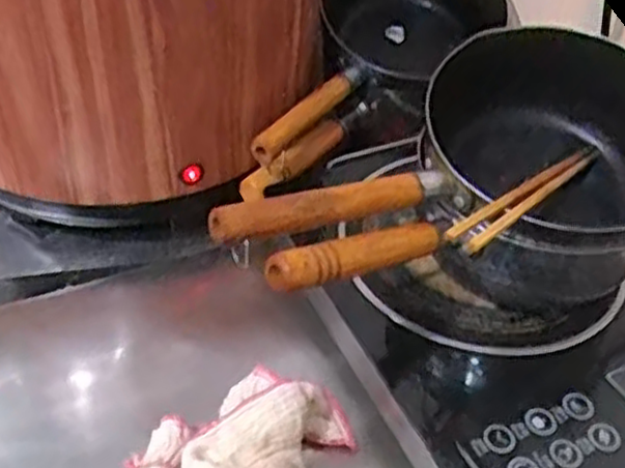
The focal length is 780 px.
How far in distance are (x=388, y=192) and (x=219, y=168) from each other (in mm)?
223

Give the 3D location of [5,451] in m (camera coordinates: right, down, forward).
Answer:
(-0.221, 0.157, 0.555)

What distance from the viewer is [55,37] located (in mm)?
552

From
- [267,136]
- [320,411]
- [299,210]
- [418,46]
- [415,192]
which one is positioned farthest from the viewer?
[418,46]

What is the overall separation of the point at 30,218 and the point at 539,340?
451mm

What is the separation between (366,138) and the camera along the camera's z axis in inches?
30.97

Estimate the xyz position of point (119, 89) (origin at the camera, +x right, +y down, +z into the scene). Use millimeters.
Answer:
(-145, -109, 584)

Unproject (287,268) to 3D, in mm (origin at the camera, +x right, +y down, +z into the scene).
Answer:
(-14, 20, 444)

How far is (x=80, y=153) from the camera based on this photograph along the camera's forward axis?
24.64 inches

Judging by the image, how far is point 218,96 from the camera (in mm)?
634

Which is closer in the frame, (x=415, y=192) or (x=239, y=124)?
(x=415, y=192)

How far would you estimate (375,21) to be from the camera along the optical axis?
2.771 ft

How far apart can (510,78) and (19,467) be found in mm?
468

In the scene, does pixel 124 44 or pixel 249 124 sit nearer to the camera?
pixel 124 44

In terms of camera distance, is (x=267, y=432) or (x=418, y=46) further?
(x=418, y=46)

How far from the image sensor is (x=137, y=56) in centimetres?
57.0

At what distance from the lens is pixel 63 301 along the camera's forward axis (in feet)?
2.129

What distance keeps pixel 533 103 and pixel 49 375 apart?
1.435 ft

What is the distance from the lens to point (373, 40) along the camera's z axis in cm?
85.5

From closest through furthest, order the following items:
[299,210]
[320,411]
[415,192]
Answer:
[299,210] → [415,192] → [320,411]

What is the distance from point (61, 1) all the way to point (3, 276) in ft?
0.900

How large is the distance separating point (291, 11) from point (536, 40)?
0.197 m

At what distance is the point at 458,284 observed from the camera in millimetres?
603
